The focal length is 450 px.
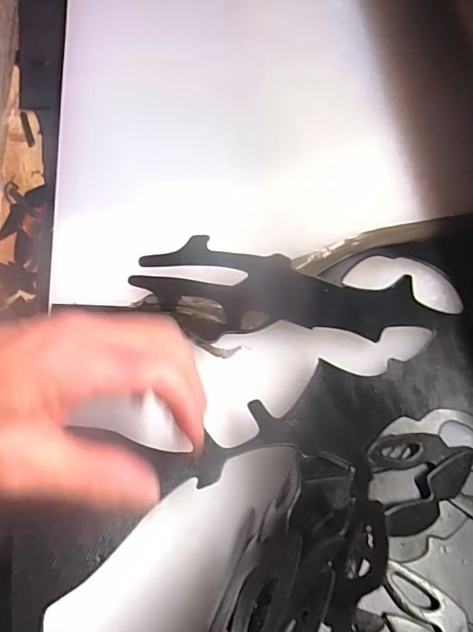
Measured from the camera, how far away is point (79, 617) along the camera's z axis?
0.795 ft

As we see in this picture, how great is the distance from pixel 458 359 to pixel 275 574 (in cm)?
21.5

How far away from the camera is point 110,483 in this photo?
19.2 centimetres

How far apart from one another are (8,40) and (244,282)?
37.4cm

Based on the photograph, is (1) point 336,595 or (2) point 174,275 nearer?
(1) point 336,595

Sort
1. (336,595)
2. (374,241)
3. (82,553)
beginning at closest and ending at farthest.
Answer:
(336,595) → (82,553) → (374,241)

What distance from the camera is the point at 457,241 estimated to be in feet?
1.239

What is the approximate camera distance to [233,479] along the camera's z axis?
30.2 cm

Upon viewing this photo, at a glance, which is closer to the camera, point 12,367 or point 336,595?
point 12,367

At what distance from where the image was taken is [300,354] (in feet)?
1.100

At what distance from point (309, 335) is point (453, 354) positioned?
11.0 cm

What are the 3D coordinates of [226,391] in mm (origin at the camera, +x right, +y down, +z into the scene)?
(-7, 54, 321)

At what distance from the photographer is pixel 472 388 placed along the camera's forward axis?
0.336 m

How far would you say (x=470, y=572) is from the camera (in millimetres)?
290

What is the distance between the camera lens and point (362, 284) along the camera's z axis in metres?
0.320

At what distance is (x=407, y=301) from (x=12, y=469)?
0.891 ft

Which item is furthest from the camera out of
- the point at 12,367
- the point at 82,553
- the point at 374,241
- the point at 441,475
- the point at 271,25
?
the point at 271,25

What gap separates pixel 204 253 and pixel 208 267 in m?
0.011

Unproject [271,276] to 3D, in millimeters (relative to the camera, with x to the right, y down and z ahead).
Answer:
(24, -28, 313)

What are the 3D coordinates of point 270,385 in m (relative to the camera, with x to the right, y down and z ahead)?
(0.025, 0.051, 0.328)

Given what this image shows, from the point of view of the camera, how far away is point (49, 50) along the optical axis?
44.7cm

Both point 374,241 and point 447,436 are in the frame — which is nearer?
point 447,436
